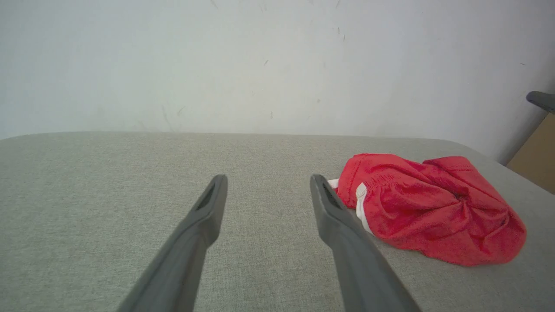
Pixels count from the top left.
<question>Depth reading at point (455,225)?</question>
<answer>0.209 metres</answer>
<question>Depth reading at point (396,263)?</question>
<answer>0.208 metres</answer>
<question>Depth reading at point (494,206)?</question>
<answer>0.207 metres</answer>
<question>Depth reading at point (321,297)?</question>
<answer>0.175 metres</answer>
<question>Depth reading at point (455,228)?</question>
<answer>0.208 metres</answer>
<question>Depth reading at point (477,84)?</question>
<answer>0.665 metres</answer>
<question>does the camera sit more than 0.4 metres from point (247,111)
(Y/N)</question>
<answer>Y</answer>
